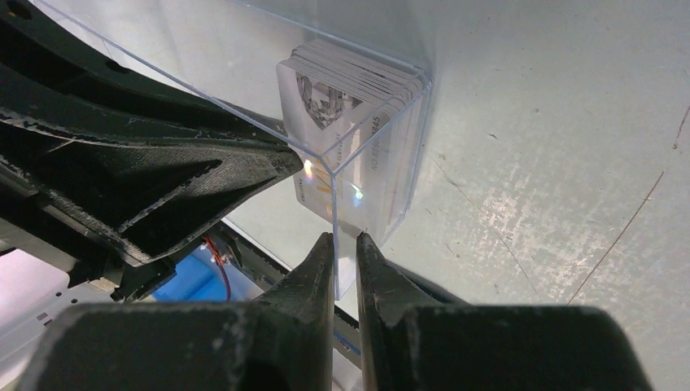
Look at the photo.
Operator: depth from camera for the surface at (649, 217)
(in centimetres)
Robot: 11.4 centimetres
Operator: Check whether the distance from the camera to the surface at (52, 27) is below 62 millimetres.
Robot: nope
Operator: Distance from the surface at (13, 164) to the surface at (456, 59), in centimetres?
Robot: 15.1 centimetres
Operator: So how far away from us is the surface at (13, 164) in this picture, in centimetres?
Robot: 11.1 centimetres
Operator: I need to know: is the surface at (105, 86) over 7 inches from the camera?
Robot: nope
